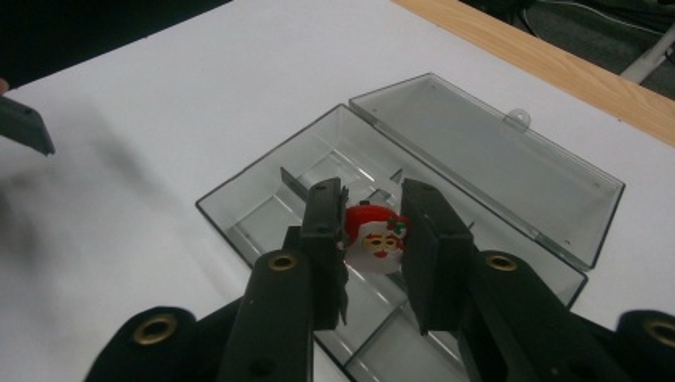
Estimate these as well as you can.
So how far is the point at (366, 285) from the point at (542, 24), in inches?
77.4 inches

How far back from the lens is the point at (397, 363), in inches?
7.6 inches

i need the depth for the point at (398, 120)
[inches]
11.9 inches

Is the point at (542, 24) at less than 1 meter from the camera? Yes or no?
no

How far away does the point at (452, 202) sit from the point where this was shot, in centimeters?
22.1 centimeters

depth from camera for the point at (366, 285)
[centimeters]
21.8 centimeters

